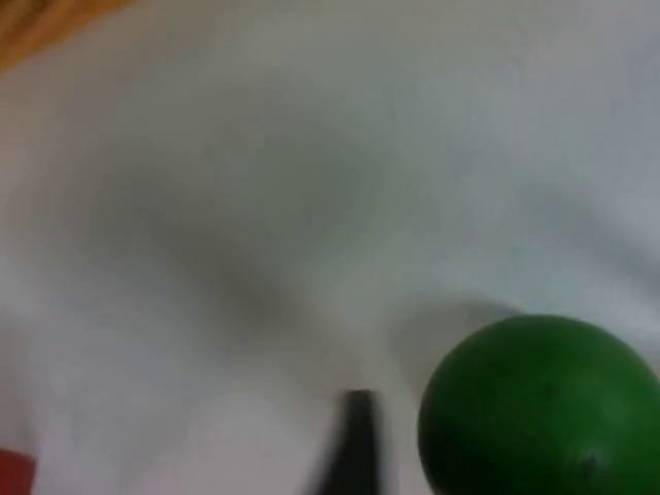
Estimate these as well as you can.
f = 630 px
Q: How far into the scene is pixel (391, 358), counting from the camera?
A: 13.8 centimeters.
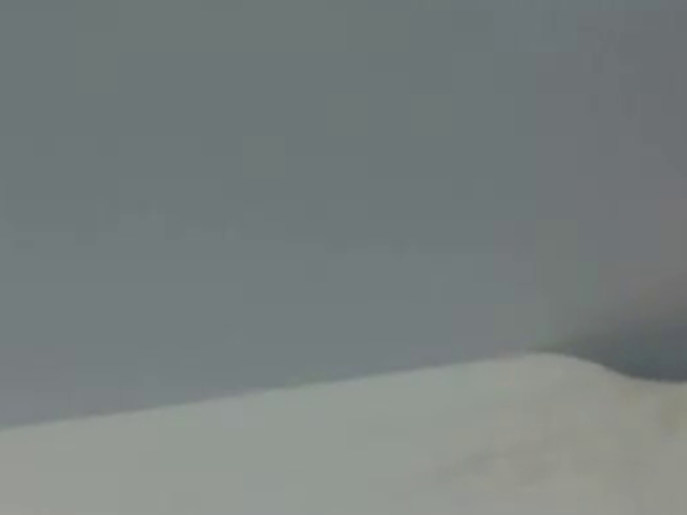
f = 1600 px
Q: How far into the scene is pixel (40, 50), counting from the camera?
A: 57.2 centimeters.
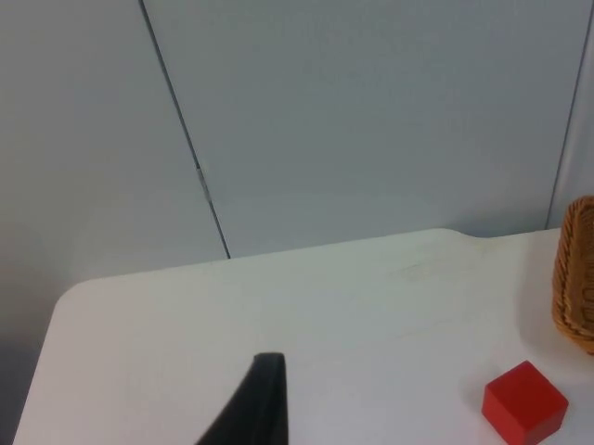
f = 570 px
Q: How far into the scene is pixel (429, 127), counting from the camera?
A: 59.4 centimeters.
